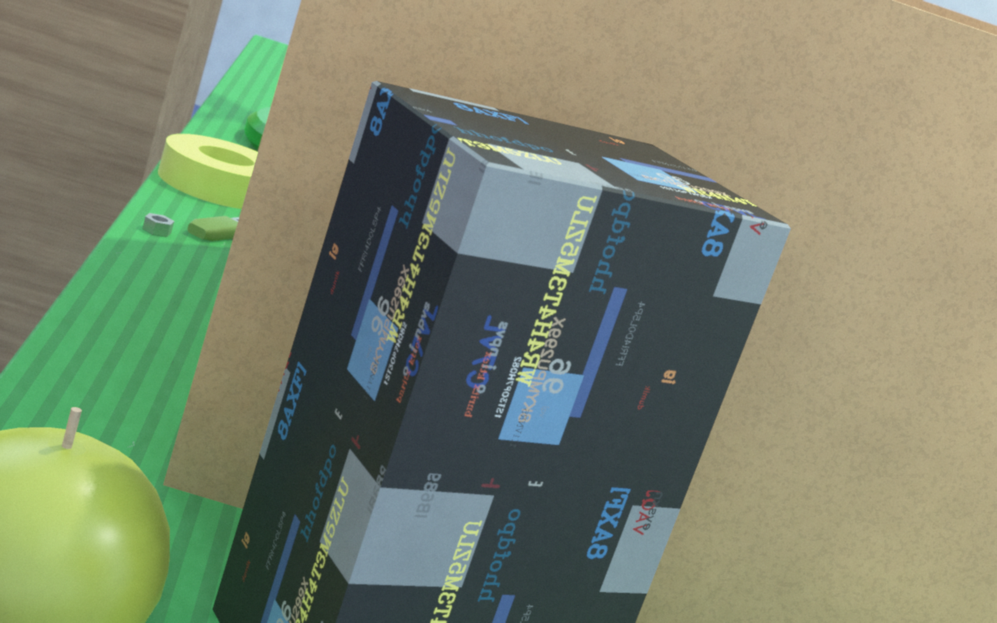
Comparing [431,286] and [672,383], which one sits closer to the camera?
[431,286]

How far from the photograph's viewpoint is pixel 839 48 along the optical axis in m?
0.461

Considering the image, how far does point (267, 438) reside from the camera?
1.388 ft

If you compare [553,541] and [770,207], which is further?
[770,207]

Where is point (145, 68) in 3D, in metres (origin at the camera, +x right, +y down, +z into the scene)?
(-0.401, -0.276, 1.744)

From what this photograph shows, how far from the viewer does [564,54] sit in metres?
0.463

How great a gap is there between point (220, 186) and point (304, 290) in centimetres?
36.1

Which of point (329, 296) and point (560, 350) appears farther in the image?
point (329, 296)

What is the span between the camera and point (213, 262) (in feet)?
2.417

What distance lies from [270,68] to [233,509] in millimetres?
794

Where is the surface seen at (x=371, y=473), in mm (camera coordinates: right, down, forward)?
(-30, 39, 370)

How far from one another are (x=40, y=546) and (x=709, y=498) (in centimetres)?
23.1

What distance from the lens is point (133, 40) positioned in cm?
173.4

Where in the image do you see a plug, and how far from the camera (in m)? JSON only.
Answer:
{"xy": [213, 228], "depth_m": 0.764}

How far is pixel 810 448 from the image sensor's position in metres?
0.499

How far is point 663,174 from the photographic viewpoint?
402mm

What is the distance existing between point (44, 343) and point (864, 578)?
0.312 m

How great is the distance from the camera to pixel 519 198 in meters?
0.350
